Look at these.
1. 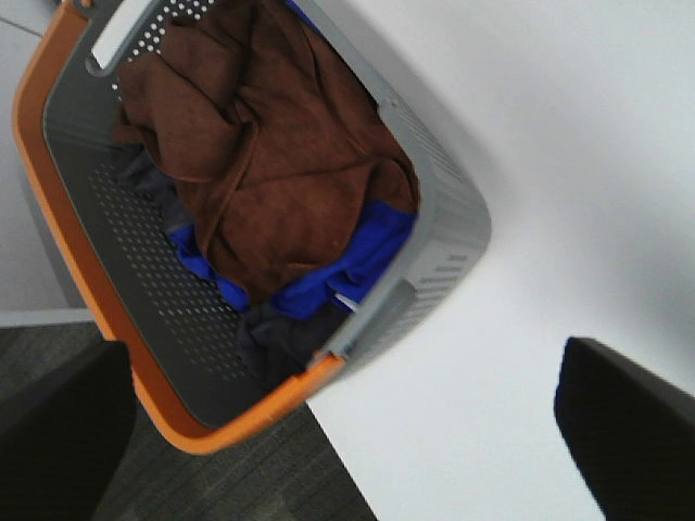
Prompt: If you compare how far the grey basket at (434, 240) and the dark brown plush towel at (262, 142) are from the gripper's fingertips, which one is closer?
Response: the grey basket

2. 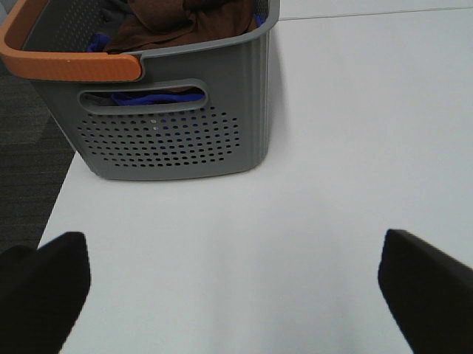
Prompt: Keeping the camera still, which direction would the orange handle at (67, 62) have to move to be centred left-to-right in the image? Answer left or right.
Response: right

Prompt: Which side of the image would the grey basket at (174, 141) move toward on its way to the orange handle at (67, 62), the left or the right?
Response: left

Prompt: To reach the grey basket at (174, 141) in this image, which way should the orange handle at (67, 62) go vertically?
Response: down

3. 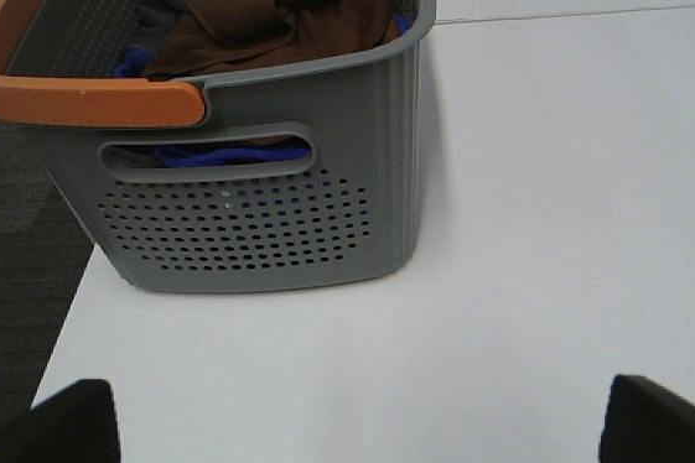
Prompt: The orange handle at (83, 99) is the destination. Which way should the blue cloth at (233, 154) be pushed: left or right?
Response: left

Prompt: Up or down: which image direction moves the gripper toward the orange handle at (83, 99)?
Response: up

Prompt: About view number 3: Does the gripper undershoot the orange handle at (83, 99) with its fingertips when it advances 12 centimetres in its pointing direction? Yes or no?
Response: yes

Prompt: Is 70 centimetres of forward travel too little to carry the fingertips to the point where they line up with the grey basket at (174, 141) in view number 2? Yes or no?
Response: no

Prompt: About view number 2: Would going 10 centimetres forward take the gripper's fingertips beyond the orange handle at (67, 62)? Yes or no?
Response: no

